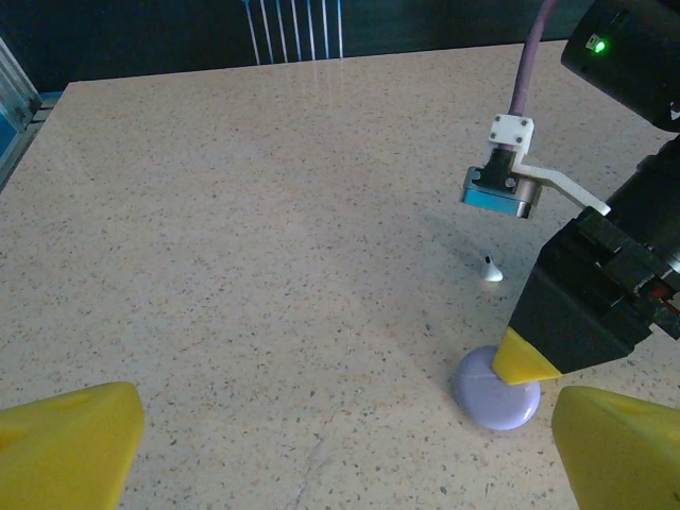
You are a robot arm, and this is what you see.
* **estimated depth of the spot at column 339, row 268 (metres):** 0.337
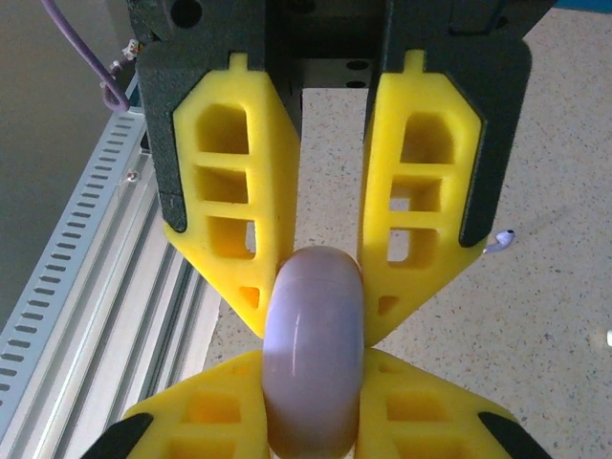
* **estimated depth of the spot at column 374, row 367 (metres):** 0.081
